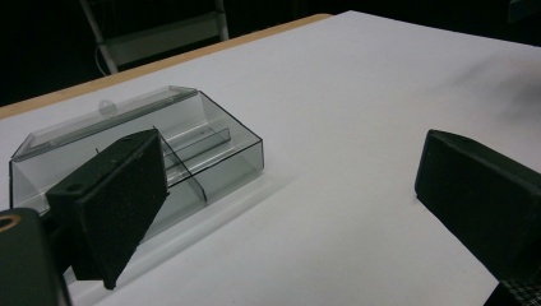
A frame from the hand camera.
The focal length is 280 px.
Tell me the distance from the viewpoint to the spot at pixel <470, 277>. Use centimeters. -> 17.9 centimeters
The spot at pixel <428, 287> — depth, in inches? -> 6.9 inches
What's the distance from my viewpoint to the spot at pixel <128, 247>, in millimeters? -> 70 millimeters
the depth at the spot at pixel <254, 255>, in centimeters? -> 20.1 centimeters
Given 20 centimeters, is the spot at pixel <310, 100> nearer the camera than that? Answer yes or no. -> no
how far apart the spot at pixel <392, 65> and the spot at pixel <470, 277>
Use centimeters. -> 34.9 centimeters
